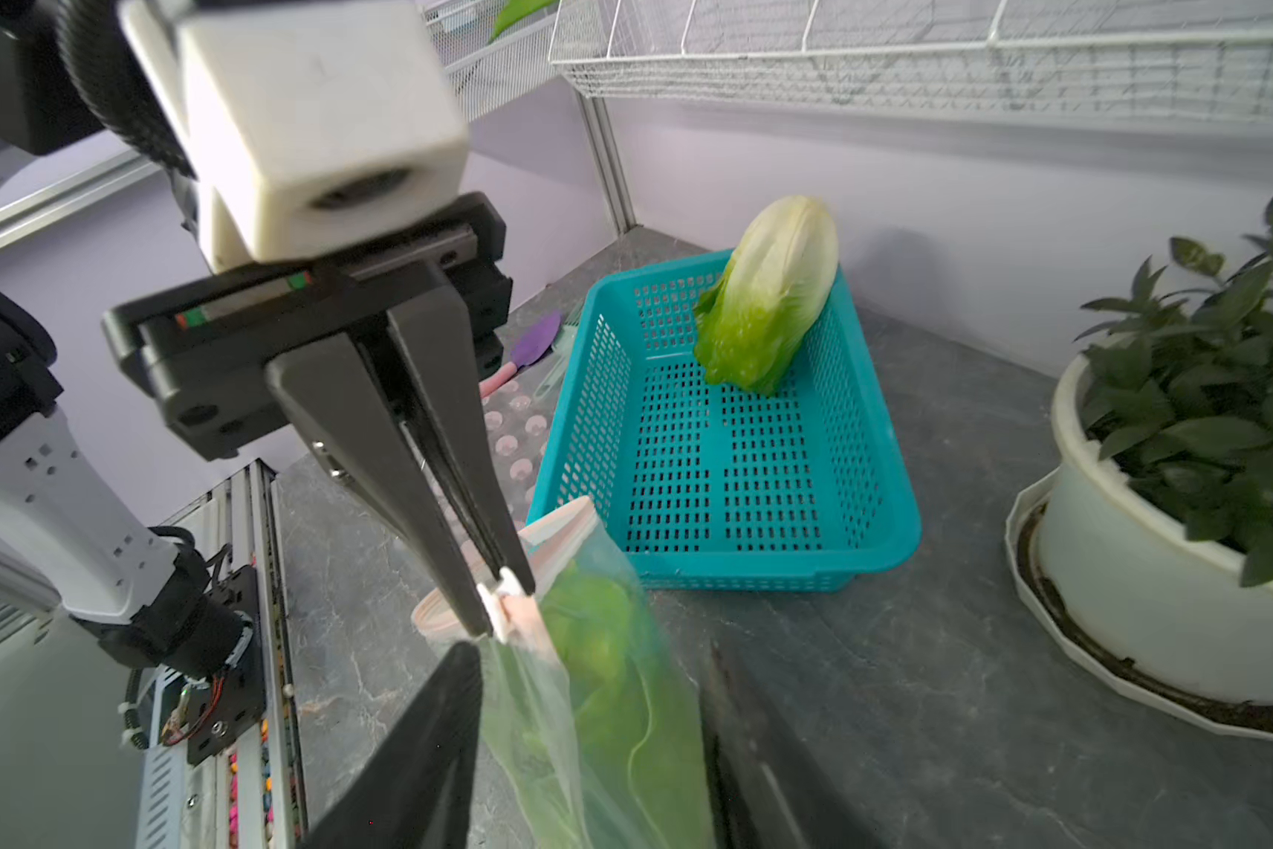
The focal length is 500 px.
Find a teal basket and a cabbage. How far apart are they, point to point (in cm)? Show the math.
Teal basket: pixel (747, 491), depth: about 46.9 cm
Cabbage: pixel (756, 314), depth: about 47.1 cm
Offset across the image: about 15.4 cm
Depth offset = 47.1 - 46.9 = 0.2 cm
Total distance = sqrt(offset across the image^2 + depth offset^2) = sqrt(15.4^2 + 0.2^2) = 15.4 cm
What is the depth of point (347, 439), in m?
0.119
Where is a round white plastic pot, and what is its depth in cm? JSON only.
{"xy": [1153, 593], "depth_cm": 24.8}
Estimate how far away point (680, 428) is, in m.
0.542
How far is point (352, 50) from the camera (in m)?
0.061
